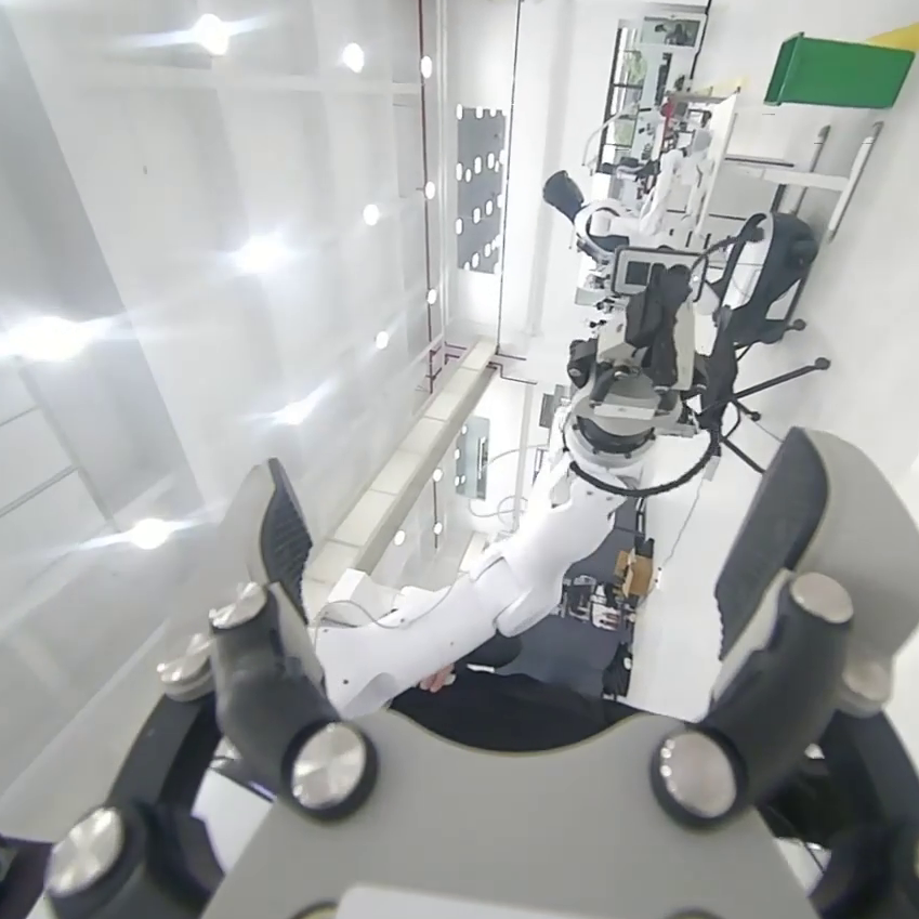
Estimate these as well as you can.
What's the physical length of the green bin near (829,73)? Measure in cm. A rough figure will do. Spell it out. fifty centimetres
